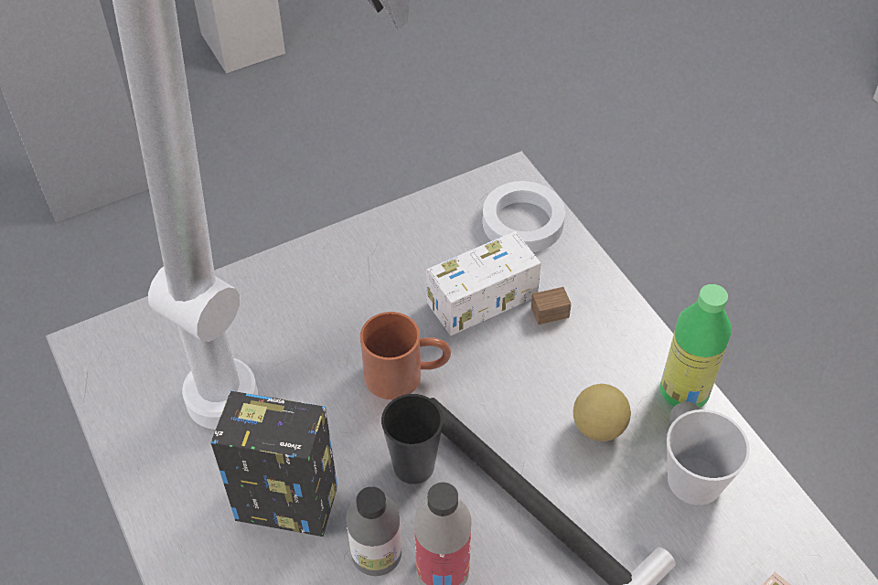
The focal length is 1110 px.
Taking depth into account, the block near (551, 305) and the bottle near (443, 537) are 0.4 meters apart.
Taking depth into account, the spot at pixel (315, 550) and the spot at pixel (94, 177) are 1.6 meters apart.
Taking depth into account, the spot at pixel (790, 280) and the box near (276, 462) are 1.7 meters apart.
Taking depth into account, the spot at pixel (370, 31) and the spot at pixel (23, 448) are 1.5 meters apart.
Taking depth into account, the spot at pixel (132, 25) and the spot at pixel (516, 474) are 0.6 meters apart.
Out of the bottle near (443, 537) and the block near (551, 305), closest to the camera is the bottle.
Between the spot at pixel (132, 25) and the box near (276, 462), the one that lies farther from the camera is the box near (276, 462).
